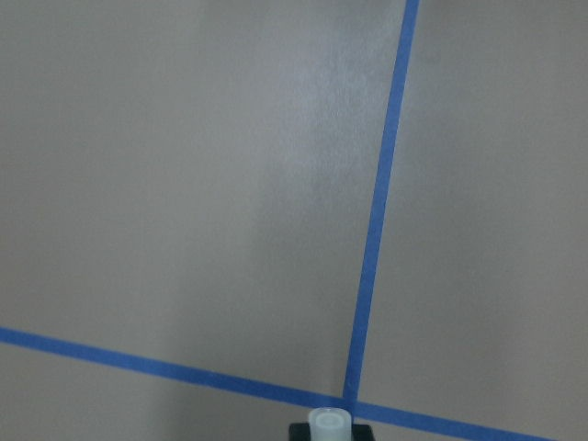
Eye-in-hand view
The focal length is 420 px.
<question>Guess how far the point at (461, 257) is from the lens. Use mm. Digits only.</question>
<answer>299</answer>
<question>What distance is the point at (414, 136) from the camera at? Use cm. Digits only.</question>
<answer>32.0</answer>
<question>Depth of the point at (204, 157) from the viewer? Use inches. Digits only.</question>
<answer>12.7</answer>
